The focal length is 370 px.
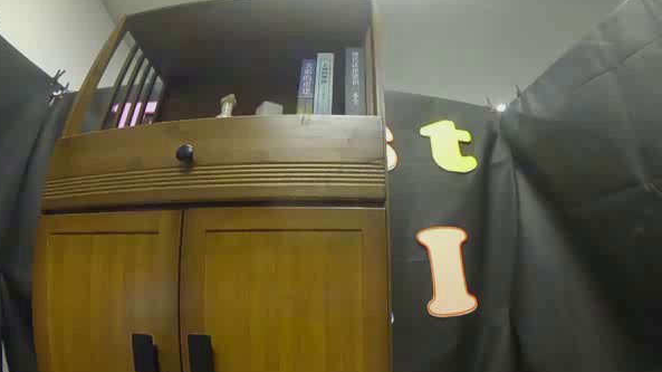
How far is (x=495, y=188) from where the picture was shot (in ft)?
3.959

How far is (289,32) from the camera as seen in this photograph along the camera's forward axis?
776mm

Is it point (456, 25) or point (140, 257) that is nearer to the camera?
point (140, 257)

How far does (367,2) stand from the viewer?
2.282 ft

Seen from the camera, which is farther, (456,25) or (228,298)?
(456,25)

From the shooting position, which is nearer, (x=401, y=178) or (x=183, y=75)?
(x=183, y=75)

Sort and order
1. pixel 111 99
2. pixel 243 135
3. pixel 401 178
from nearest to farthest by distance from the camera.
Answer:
pixel 243 135, pixel 111 99, pixel 401 178

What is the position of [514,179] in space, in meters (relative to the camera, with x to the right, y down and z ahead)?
(0.661, -0.055, 1.196)

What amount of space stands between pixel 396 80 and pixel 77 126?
4.273 feet

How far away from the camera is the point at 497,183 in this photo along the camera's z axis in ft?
3.980

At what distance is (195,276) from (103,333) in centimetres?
18.0

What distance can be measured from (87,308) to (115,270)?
0.082 metres

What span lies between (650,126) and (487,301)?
79.1cm

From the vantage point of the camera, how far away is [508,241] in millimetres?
1097

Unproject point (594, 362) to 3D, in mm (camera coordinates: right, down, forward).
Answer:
(648, 450, 598)

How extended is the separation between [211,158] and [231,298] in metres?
0.224

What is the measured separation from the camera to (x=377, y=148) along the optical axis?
0.514 meters

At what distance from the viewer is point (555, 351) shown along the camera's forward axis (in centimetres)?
74.5

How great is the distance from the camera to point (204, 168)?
1.606 ft

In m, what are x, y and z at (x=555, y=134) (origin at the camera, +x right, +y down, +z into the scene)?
(0.662, -0.214, 0.931)

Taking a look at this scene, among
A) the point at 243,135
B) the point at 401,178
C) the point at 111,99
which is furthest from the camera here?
the point at 401,178

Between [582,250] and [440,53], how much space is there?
1123 millimetres

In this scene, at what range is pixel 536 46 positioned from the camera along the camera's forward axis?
1332 millimetres
